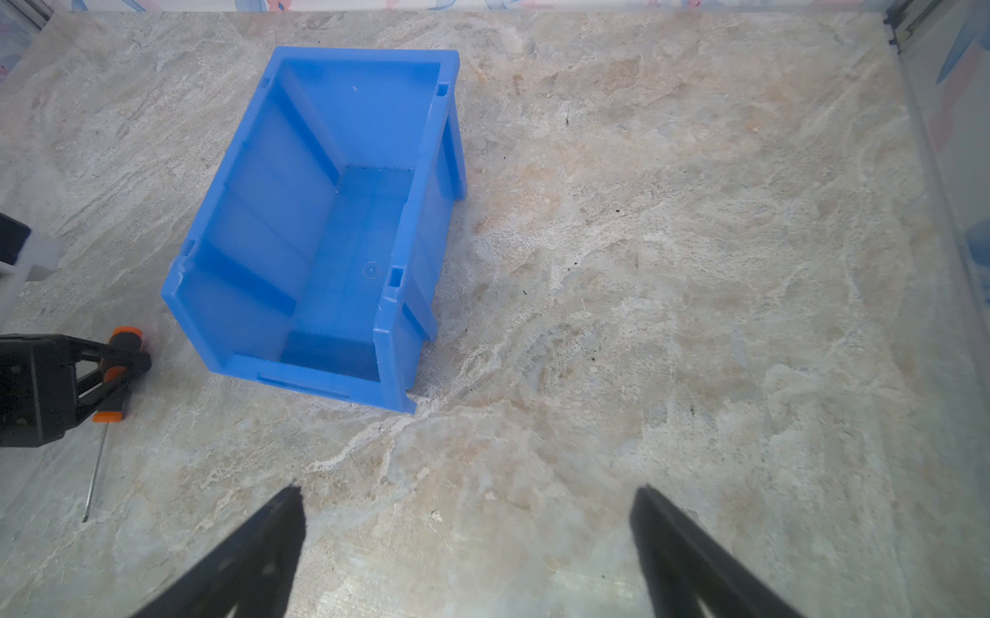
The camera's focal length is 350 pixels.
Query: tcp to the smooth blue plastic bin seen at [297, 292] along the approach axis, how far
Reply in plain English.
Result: Only counting the approach direction, the smooth blue plastic bin seen at [297, 292] is forward of the fingertip plane by 0.237 metres.
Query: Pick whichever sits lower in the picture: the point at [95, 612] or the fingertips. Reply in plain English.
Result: In the picture, the point at [95, 612] appears lower than the fingertips.
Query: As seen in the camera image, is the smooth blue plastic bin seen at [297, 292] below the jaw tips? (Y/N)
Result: N.
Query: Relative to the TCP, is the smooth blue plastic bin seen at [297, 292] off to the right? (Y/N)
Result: N.
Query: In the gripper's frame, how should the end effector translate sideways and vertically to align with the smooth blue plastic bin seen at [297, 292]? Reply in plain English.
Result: Aligning the claw with the smooth blue plastic bin seen at [297, 292] in the end effector's frame takes 0.158 metres left and 0.048 metres down.
